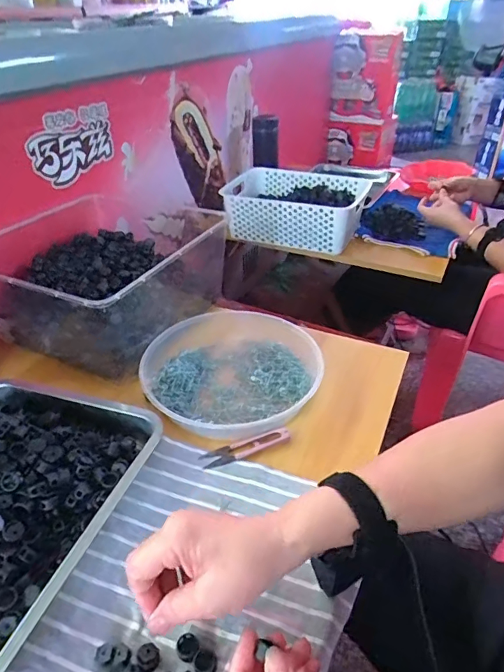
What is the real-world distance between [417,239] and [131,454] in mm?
814

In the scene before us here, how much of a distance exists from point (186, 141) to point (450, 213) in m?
0.605

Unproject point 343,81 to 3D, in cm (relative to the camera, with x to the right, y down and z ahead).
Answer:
(35.1, -97.9, 175.1)

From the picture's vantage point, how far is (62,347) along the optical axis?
0.627 metres

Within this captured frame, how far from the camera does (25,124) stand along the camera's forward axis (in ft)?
2.218

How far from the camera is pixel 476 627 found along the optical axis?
0.458m

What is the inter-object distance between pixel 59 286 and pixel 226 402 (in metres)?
0.316

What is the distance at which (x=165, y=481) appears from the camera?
47.8 centimetres

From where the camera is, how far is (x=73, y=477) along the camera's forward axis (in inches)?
17.37

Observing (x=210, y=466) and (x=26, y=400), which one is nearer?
(x=210, y=466)

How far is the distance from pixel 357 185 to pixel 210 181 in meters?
0.363

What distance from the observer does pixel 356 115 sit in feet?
5.720

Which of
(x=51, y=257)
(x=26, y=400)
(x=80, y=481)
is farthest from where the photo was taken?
(x=51, y=257)

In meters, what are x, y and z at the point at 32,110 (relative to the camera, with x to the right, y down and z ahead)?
(-0.327, -0.336, 0.679)

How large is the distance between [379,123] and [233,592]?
1.796 m

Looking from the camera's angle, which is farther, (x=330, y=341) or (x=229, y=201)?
(x=229, y=201)

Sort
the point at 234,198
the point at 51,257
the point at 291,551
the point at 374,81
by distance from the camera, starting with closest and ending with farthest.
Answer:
the point at 291,551, the point at 51,257, the point at 234,198, the point at 374,81

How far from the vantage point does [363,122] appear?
172.2 cm

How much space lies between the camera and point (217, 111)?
1084mm

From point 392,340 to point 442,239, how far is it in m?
0.523

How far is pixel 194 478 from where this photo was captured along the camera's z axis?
48.2 centimetres

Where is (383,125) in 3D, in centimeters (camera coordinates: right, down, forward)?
(50.2, -80.7, 174.6)

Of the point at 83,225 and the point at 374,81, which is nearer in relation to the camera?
the point at 83,225
